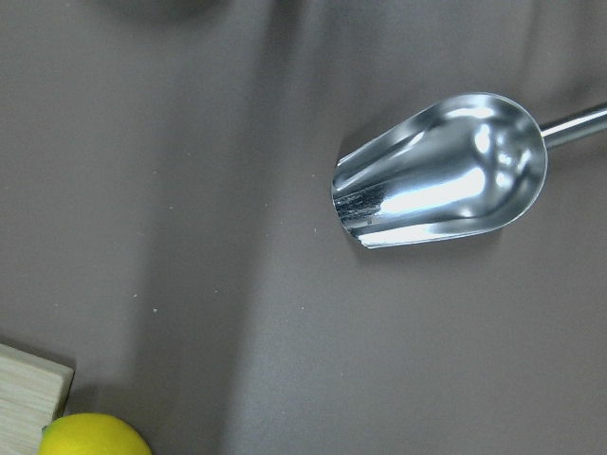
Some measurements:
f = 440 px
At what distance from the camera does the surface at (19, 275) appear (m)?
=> About 0.348m
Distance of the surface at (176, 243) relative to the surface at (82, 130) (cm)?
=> About 11.4cm
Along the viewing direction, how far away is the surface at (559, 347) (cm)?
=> About 34.2cm
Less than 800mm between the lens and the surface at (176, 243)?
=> Yes
